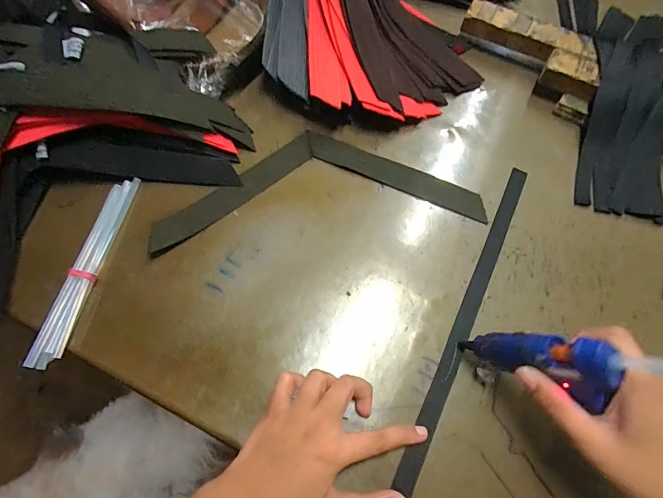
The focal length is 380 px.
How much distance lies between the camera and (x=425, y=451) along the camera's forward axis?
30.6 cm

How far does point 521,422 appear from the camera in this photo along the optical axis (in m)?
0.317

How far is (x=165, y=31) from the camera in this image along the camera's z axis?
1.365ft

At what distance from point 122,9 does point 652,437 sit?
0.593 meters

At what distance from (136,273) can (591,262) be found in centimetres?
44.4

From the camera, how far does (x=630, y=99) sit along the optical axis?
16.17 inches

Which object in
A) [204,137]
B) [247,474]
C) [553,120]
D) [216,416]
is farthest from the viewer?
[553,120]

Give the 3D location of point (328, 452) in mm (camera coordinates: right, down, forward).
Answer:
(-2, 146, 273)

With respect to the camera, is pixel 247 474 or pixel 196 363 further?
pixel 196 363

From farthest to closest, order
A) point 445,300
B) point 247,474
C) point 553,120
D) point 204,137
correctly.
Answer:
point 553,120
point 204,137
point 445,300
point 247,474

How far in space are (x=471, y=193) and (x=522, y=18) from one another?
0.245 meters

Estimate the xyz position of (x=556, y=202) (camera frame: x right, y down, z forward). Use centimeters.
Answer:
(24.1, -4.9, 40.7)

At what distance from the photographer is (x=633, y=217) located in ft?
1.321

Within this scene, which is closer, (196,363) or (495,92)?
(196,363)

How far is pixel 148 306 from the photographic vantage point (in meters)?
0.345

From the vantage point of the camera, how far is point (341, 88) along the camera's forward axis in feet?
1.326

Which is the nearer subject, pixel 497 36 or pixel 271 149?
pixel 271 149

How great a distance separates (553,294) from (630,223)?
0.130 m

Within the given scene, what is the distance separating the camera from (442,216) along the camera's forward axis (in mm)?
396

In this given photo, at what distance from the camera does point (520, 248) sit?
382 millimetres

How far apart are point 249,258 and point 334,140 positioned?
6.63 inches

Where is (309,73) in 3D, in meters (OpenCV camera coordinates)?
(-0.023, -0.187, 0.407)

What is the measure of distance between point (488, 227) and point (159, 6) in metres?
0.434
